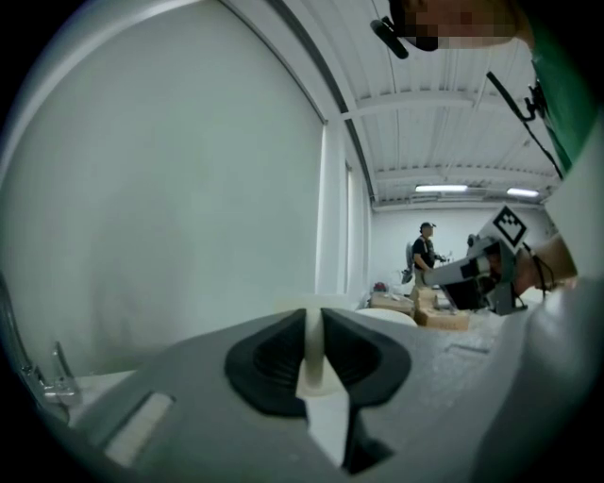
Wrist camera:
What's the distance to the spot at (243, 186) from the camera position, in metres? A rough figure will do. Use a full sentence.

From the viewpoint of this photo, the spot at (243, 186) is 0.61 m away.

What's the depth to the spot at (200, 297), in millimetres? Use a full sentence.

The spot at (200, 297) has a depth from the camera of 428 mm.

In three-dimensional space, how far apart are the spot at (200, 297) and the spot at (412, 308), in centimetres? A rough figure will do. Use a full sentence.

A string stretched from the spot at (200, 297) to the spot at (412, 308) would measure 229 cm.

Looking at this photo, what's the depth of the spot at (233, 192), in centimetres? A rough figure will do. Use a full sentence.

In this image, the depth of the spot at (233, 192) is roughly 57 cm.

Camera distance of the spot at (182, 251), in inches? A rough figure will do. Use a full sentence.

The distance from the camera to the spot at (182, 251) is 15 in.

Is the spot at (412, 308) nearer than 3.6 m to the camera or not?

Yes

